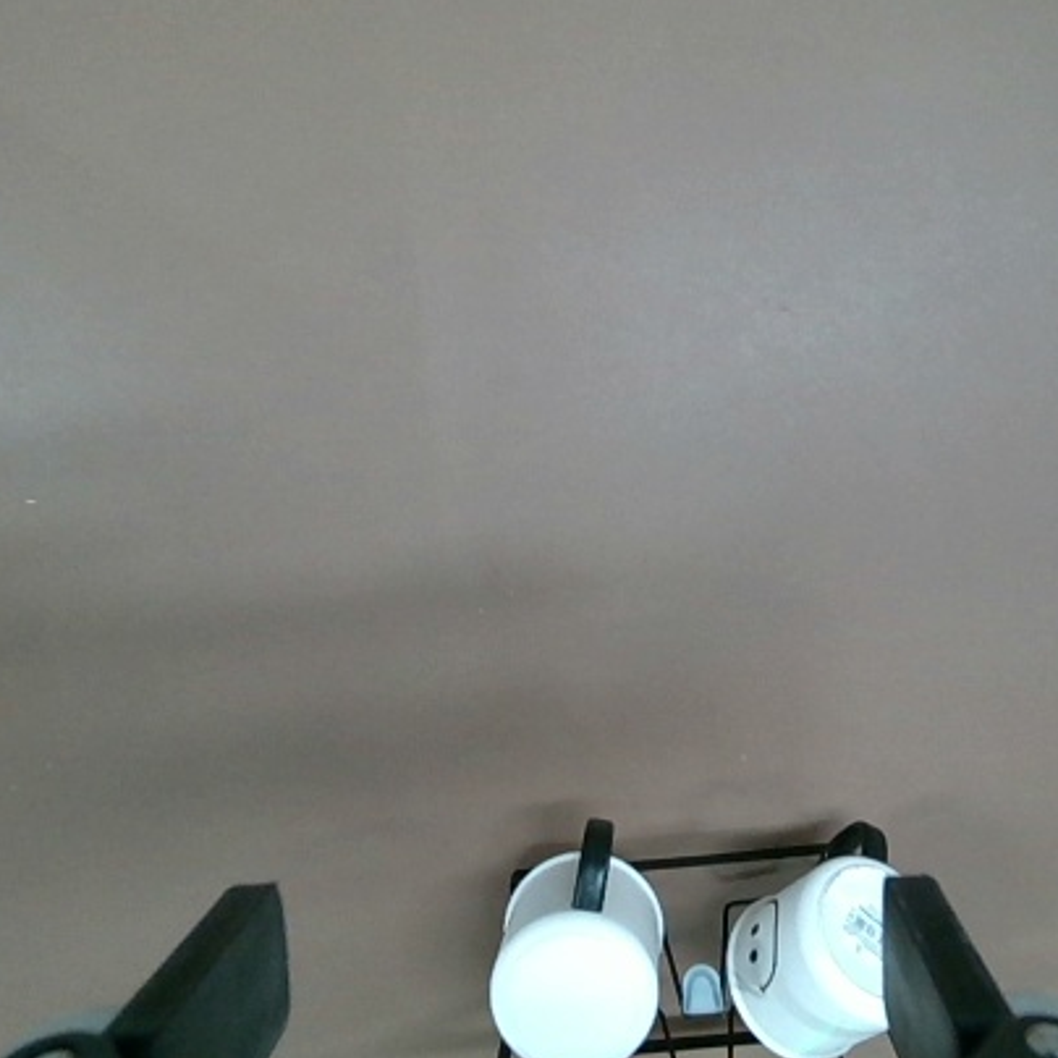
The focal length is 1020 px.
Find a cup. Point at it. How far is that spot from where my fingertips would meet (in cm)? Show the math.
Where the fingertips would meet: pixel (586, 896), depth ≈ 16.4 cm
Cup: pixel (574, 980), depth ≈ 52.4 cm
Ahead = object depth - fingertip depth = 52.4 - 16.4 = 36.0 cm
Right of the fingertips ≈ -3.0 cm
Down from the fingertips ≈ 17.5 cm
Total distance = sqrt(ahead^2 + right^2 + down^2) = sqrt(36.0^2 + (-3.0)^2 + 17.5^2) = 40.1 cm
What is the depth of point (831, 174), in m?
0.615
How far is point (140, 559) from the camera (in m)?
0.637
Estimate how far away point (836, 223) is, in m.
0.619
